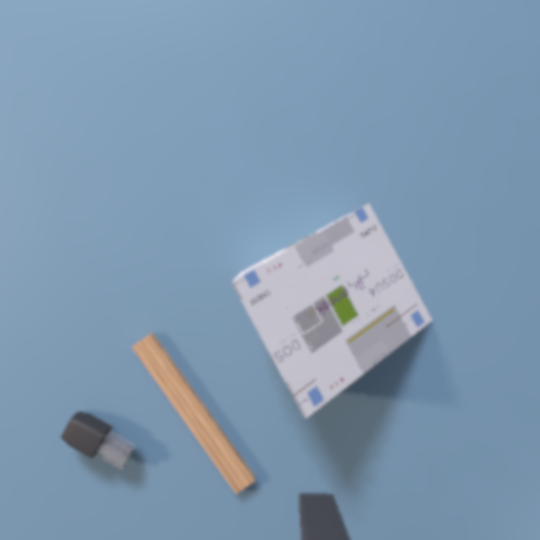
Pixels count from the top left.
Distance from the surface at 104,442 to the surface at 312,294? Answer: 12.8 cm
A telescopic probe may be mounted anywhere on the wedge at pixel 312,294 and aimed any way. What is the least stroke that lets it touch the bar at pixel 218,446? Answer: 4.7 cm
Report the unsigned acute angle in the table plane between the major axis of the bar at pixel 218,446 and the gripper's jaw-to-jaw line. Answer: 54°
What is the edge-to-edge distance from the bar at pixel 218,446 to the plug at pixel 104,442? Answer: 2.8 cm
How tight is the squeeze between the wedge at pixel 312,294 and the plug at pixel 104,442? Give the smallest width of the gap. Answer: 8.8 cm
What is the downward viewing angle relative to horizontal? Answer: 84°
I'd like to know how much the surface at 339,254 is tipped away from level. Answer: 32°
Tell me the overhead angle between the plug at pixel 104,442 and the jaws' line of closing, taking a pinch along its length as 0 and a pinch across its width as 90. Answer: 28°
